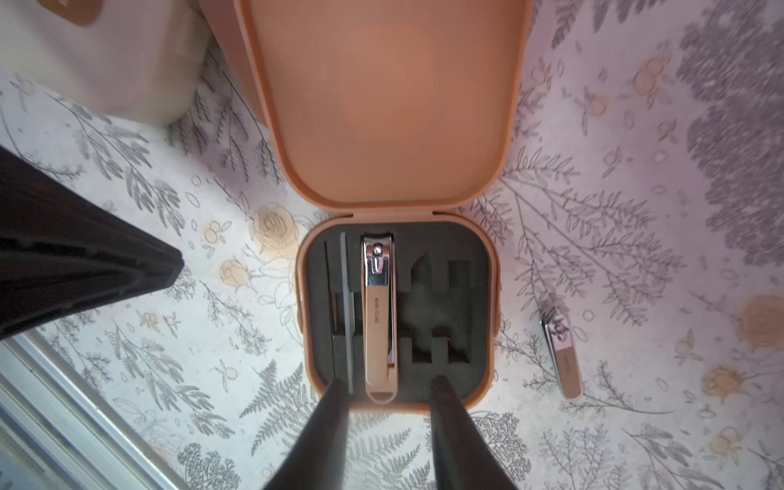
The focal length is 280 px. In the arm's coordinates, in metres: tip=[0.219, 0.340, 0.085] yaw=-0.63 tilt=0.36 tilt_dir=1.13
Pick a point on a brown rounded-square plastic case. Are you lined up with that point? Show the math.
Brown rounded-square plastic case: at (388, 84)
Spot straight below the gripper: (397, 324)
Gap right in the image ≈ -0.005 m
Gap up in the image ≈ 0.112 m
Image right, in the arm's axes = (cos(yaw), sin(yaw)) = (cos(-0.63), sin(-0.63)) = (0.808, -0.589)
Image up, in the arm's axes = (-sin(yaw), cos(yaw)) = (0.589, 0.808)
Move = gap right · image right + gap up · image up = -0.005 · (0.808, -0.589) + 0.112 · (0.589, 0.808) = (0.062, 0.093) m
Target = tip + move = (0.219, 0.340) + (0.062, 0.093) = (0.281, 0.433) m
Distance to move = √(0.062² + 0.093²) = 0.112 m
Lined up (within 0.02 m)? 0.112 ≥ 0.02, so no
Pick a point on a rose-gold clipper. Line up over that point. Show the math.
Rose-gold clipper: at (379, 319)
Spot straight below the gripper: (397, 324)
Gap right in the image ≈ -0.009 m
Gap up in the image ≈ 0.004 m
Image right, in the arm's axes = (cos(yaw), sin(yaw)) = (cos(-0.63), sin(-0.63)) = (0.808, -0.589)
Image up, in the arm's axes = (-sin(yaw), cos(yaw)) = (0.589, 0.808)
Move = gap right · image right + gap up · image up = -0.009 · (0.808, -0.589) + 0.004 · (0.589, 0.808) = (-0.005, 0.009) m
Target = tip + move = (0.219, 0.340) + (-0.005, 0.009) = (0.214, 0.349) m
Distance to move = √((-0.005)² + 0.009²) = 0.010 m
Lined up before moving (within 0.02 m)? 0.010 < 0.02, so yes
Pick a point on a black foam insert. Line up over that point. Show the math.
Black foam insert: at (442, 261)
Spot straight below the gripper: (397, 324)
Gap right in the image ≈ 0.024 m
Gap up in the image ≈ 0.035 m
Image right, in the arm's axes = (cos(yaw), sin(yaw)) = (cos(-0.63), sin(-0.63)) = (0.808, -0.589)
Image up, in the arm's axes = (-sin(yaw), cos(yaw)) = (0.589, 0.808)
Move = gap right · image right + gap up · image up = 0.024 · (0.808, -0.589) + 0.035 · (0.589, 0.808) = (0.040, 0.014) m
Target = tip + move = (0.219, 0.340) + (0.040, 0.014) = (0.259, 0.354) m
Distance to move = √(0.040² + 0.014²) = 0.042 m
Lined up before moving (within 0.02 m)? 0.042 ≥ 0.02, so no
